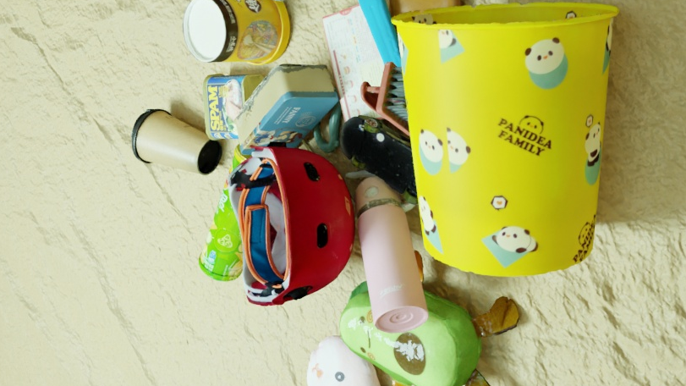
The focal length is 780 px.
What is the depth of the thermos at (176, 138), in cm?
125.3
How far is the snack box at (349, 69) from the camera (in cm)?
102.9
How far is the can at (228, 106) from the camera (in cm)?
117.8
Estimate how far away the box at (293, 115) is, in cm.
106.7
